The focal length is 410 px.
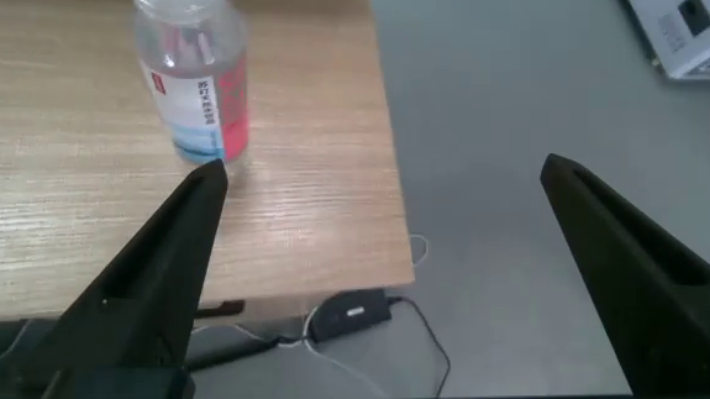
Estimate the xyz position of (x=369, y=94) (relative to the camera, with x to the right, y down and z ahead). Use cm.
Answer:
(1.6, -11.1, 42.5)

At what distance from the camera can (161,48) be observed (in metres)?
0.186

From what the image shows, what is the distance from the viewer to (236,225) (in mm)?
351

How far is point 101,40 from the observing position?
0.362 meters

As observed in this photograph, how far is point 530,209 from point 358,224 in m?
1.020

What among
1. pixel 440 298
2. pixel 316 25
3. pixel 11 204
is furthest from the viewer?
pixel 440 298

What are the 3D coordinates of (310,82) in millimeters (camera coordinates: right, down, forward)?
(-45, -120, 410)

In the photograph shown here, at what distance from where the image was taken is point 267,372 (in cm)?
96.3

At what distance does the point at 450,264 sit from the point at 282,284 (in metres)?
0.846

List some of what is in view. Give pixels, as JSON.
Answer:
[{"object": "clear water bottle", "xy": [192, 71]}]

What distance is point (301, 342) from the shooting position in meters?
0.985

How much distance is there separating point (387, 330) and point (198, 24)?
975mm

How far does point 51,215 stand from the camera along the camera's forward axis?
1.025 feet

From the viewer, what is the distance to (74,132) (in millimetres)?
334

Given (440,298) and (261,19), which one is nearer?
(261,19)

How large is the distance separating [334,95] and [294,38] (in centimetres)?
7.4

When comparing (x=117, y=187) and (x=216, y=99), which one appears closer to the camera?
(x=216, y=99)

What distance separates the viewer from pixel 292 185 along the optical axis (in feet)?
1.229
